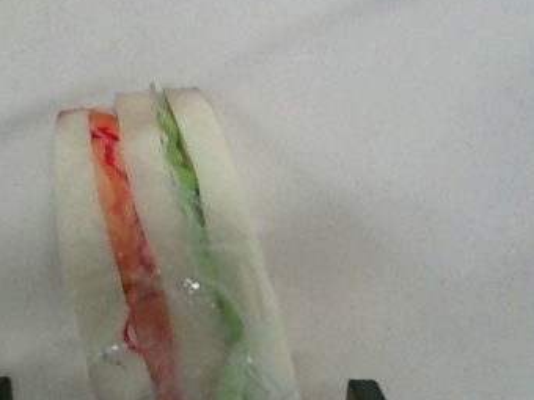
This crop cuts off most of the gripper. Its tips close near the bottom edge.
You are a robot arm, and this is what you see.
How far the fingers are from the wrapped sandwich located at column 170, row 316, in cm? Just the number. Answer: 2.8
